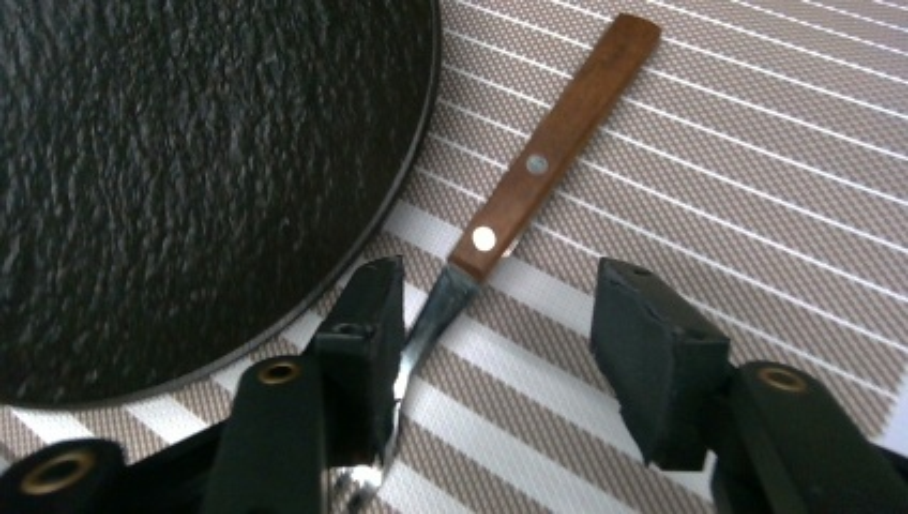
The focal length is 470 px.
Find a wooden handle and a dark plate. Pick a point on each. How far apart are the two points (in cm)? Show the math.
Wooden handle: at (626, 46), depth ≈ 14.5 cm
Dark plate: at (213, 123), depth ≈ 16.3 cm
Difference in the image plane ≈ 14.0 cm
Depth difference = 16.3 - 14.5 = 1.8 cm
Straight-line distance = √(difference in the image plane² + depth difference²) = √(14.0² + 1.8²) = 14.1 cm
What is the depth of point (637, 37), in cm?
14.6
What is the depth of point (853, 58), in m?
0.14
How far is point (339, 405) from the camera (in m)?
0.07
